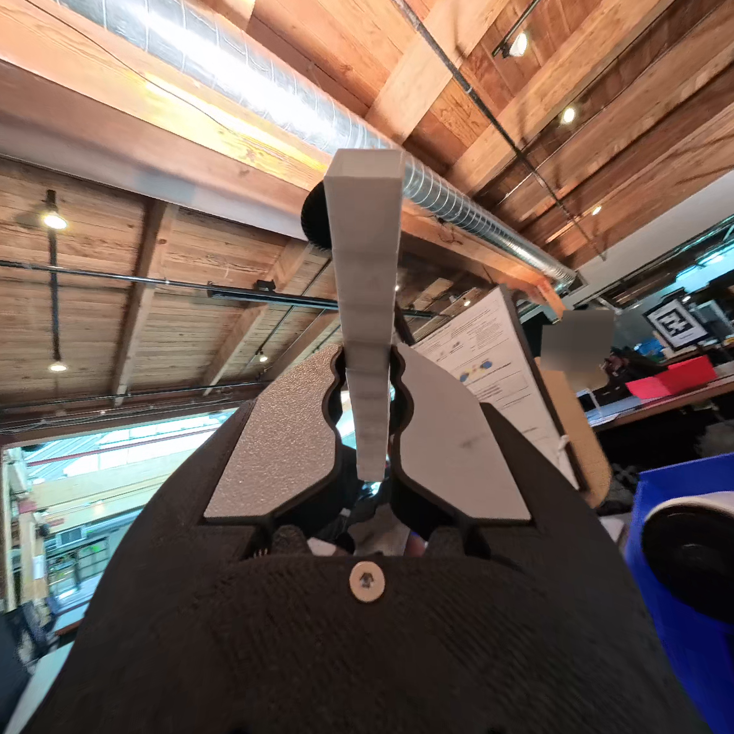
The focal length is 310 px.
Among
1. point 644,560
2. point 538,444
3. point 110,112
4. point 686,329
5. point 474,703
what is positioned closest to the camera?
point 474,703

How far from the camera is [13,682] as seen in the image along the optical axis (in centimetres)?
92.0

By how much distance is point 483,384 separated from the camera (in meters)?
0.565

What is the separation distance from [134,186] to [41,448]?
535.3 centimetres

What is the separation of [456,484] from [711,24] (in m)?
5.225

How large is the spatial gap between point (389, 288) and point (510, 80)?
149.98 inches

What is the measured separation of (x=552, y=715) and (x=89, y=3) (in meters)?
1.850

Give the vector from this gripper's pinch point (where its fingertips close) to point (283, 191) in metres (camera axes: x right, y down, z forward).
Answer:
(-0.555, -1.156, 1.900)

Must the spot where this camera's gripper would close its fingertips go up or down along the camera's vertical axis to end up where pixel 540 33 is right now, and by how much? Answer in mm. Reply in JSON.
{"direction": "up", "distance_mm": 2639}

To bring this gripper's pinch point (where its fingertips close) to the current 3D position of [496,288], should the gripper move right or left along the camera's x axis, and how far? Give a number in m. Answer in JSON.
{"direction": "right", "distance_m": 0.281}

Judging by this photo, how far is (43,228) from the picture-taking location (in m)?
2.341

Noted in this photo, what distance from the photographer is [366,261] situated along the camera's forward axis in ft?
0.303

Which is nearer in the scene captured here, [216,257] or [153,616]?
[153,616]

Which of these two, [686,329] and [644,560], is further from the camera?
[686,329]

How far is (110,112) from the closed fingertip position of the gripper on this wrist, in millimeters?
2111

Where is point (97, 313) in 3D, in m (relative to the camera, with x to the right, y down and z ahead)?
(-2.874, -0.568, 3.282)

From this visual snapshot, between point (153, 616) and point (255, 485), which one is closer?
point (153, 616)

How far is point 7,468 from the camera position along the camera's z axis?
380.1 centimetres

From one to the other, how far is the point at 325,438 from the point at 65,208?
334.4cm

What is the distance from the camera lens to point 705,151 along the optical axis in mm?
4545

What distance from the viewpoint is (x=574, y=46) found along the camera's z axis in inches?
99.22

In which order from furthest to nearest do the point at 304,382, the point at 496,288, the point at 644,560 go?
1. the point at 496,288
2. the point at 644,560
3. the point at 304,382

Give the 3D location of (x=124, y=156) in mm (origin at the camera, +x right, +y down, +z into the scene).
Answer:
(-1067, -924, 1355)

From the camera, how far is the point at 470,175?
3.195 meters

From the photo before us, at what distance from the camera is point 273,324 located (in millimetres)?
4775

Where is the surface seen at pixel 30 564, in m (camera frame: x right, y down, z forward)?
(-4.525, 2.646, 4.135)

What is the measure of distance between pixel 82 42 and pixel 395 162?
6.761 feet
